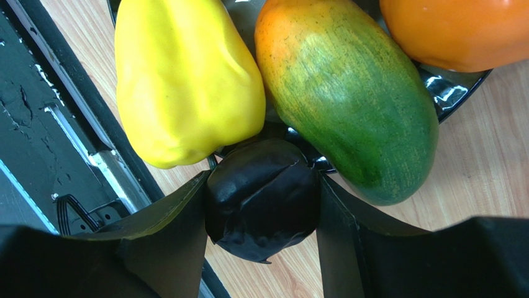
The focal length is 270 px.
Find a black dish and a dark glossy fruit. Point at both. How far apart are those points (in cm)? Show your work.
Black dish: at (456, 84), depth ≈ 13.0 cm
Dark glossy fruit: at (261, 186), depth ≈ 11.7 cm
Offset across the image ≈ 10.7 cm
Depth offset = 13.0 - 11.7 = 1.3 cm
Distance = sqrt(offset across the image^2 + depth offset^2) = sqrt(10.7^2 + 1.3^2) = 10.8 cm
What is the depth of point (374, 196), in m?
0.13
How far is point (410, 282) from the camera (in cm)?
5.3
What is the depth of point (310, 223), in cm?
12.4
